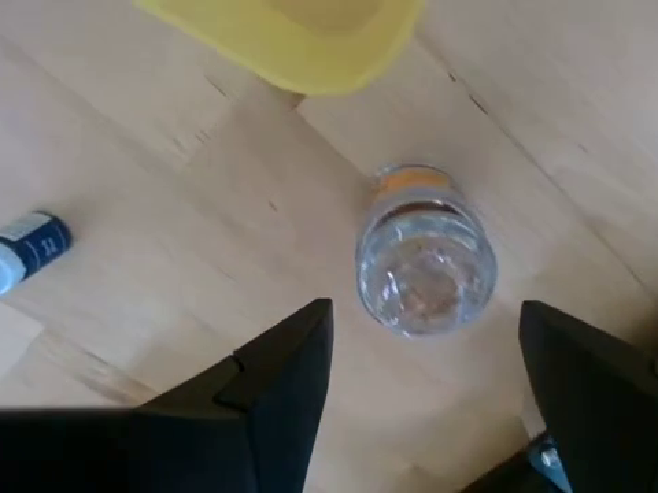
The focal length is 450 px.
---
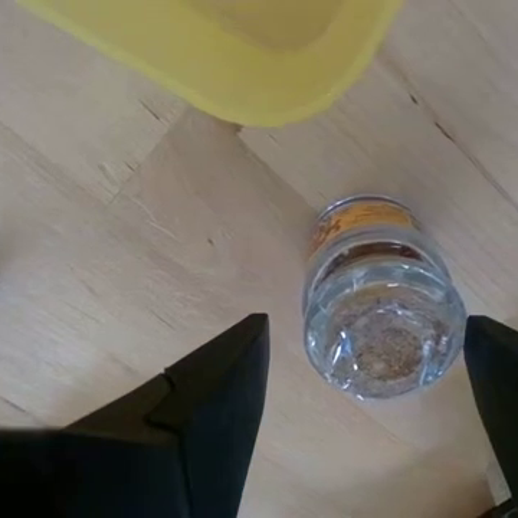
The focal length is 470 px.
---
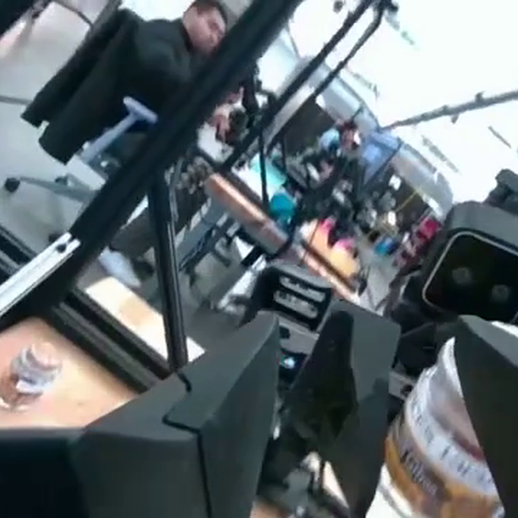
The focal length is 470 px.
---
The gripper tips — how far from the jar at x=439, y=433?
3.6 centimetres

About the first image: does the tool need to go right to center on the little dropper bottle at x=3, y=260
No

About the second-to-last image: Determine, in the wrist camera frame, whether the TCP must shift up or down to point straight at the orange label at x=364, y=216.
Up

